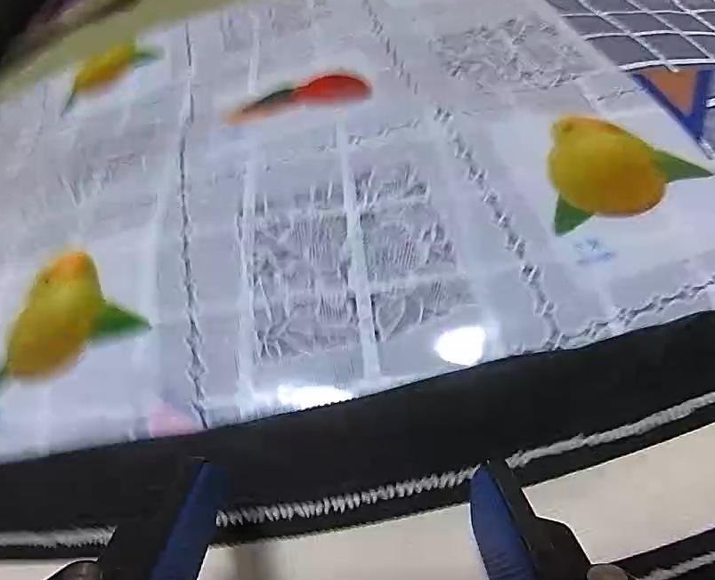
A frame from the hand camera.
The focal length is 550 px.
I'd like the distance from the camera to the surface at (682, 490). -> roughly 12.2 cm
I'd like the distance from the camera to the surface at (491, 185). -> roughly 21.8 cm
I'd like the distance from the camera to the surface at (531, 344). -> roughly 17.0 cm
I'd like the distance from the camera to the surface at (323, 159). -> roughly 24.6 cm
I'd like the distance from the camera to the surface at (463, 260). -> roughly 19.7 cm
I'd like the distance from the camera to the surface at (581, 488). -> roughly 13.1 cm
please estimate depth for the surface at (103, 109) -> roughly 32.8 cm
